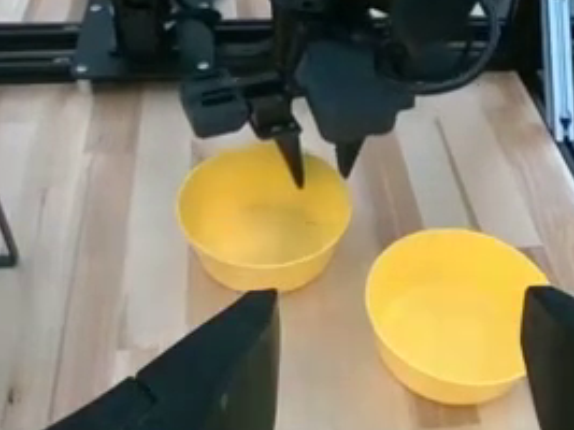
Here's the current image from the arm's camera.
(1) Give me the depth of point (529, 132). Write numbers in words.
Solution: sixty-one centimetres
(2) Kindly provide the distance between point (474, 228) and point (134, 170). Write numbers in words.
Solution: twenty-seven centimetres
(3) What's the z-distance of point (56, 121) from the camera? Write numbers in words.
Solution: sixty-two centimetres
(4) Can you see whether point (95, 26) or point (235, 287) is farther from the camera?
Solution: point (95, 26)
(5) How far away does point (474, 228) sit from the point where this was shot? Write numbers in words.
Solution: fifty-three centimetres
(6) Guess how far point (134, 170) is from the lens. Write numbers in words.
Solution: fifty-seven centimetres
